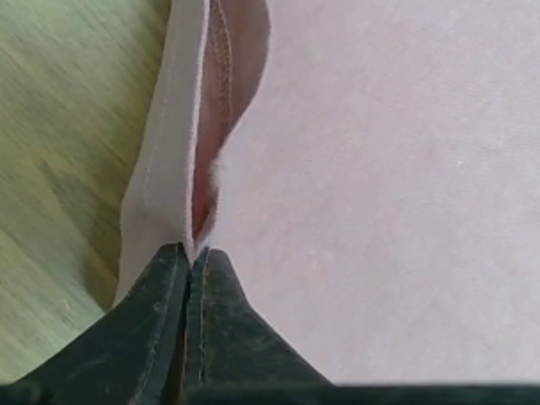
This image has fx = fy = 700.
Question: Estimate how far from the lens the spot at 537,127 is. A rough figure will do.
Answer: 26 cm

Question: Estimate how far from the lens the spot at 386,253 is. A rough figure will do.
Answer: 25 cm

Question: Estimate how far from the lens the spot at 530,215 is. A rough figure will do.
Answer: 27 cm

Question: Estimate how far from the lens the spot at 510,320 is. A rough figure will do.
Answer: 28 cm

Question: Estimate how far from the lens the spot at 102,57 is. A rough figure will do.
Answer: 21 cm

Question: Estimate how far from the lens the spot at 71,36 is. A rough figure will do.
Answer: 20 cm

